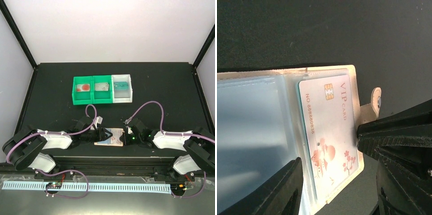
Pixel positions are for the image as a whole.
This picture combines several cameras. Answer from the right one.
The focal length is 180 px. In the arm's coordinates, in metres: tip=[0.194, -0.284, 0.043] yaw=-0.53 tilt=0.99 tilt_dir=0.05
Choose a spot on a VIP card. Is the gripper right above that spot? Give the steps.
VIP card: at (327, 134)
Spot straight below the gripper: (305, 160)
Gap right in the picture ≈ 0.020 m
Gap up in the picture ≈ 0.016 m
Picture right, in the arm's axes = (cos(yaw), sin(yaw)) = (cos(-0.53), sin(-0.53)) = (0.863, -0.506)
Picture up, in the arm's axes = (-sin(yaw), cos(yaw)) = (0.506, 0.863)
Move = gap right × picture right + gap up × picture up = 0.020 × (0.863, -0.506) + 0.016 × (0.506, 0.863) = (0.025, 0.004) m
Goal = tip + move = (0.194, -0.284) + (0.025, 0.004) = (0.219, -0.280) m
Length of the move = √(0.025² + 0.004²) = 0.025 m
Lined up (within 0.02 m)? 0.025 ≥ 0.02, so no
